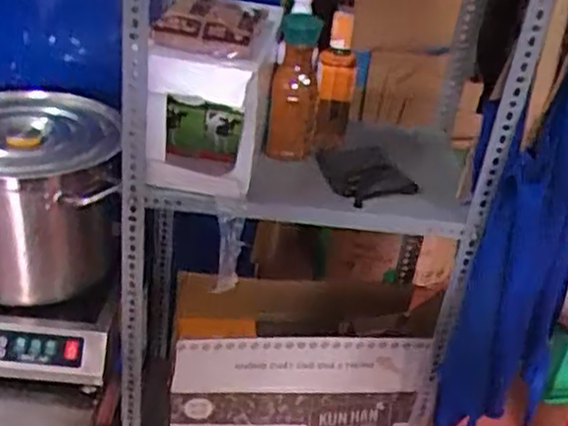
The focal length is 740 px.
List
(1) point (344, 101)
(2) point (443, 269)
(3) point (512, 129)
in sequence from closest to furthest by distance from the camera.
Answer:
1. (3) point (512, 129)
2. (1) point (344, 101)
3. (2) point (443, 269)

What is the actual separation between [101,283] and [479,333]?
0.714 metres

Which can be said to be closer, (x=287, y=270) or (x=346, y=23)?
(x=346, y=23)

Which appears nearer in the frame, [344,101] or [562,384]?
[344,101]

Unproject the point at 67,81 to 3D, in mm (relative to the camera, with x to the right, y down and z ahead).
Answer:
(-481, -291, 1653)

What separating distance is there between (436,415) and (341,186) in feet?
1.701

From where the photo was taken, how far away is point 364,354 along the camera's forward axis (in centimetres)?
143.7

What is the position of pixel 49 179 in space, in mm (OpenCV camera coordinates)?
(-383, -55, 1213)

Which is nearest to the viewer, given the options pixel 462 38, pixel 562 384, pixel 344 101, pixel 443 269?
pixel 344 101

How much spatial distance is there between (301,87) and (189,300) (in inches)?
22.90

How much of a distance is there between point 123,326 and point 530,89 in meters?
0.782

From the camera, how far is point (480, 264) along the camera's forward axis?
1.273 metres

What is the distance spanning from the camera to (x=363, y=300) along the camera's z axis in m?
1.539

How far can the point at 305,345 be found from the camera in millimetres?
1410

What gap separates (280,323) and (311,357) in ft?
0.574

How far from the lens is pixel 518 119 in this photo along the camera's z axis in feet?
3.519

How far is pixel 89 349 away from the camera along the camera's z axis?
4.242 ft

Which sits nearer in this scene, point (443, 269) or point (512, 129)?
point (512, 129)

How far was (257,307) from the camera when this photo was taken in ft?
5.130

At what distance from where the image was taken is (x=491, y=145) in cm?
113.3

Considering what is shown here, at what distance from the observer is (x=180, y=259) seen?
1.442 metres

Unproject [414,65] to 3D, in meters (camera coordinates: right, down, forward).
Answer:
(0.339, -0.383, 1.934)

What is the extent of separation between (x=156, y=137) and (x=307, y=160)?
28.4 centimetres
